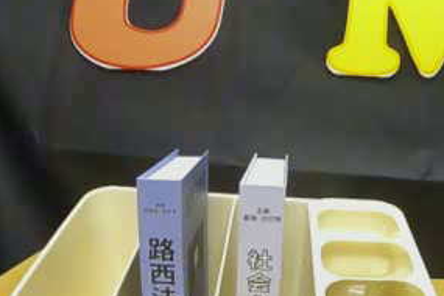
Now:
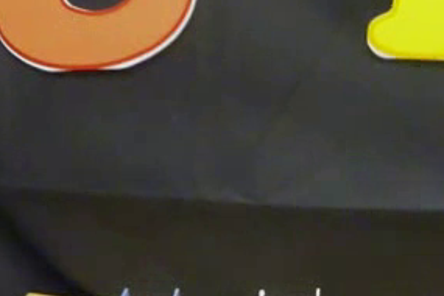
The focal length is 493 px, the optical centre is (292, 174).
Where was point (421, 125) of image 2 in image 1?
[359, 119]
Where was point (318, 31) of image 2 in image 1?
[296, 54]
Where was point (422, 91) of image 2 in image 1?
[363, 95]
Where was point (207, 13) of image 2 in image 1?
[225, 38]
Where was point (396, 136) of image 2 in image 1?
[342, 125]
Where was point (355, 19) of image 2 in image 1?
[320, 48]
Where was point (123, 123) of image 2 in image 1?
[155, 107]
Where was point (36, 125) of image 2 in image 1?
[89, 104]
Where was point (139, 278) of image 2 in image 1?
hidden
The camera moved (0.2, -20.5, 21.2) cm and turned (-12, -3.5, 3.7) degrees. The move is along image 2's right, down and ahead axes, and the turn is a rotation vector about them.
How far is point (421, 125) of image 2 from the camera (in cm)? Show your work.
Match in image 1: (359, 119)
Lens distortion: too large to triangulate
Depth by eye: about 51.2 cm
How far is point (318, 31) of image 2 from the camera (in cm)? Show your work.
Match in image 1: (296, 54)
Lens distortion: too large to triangulate
Depth by eye: about 48.4 cm
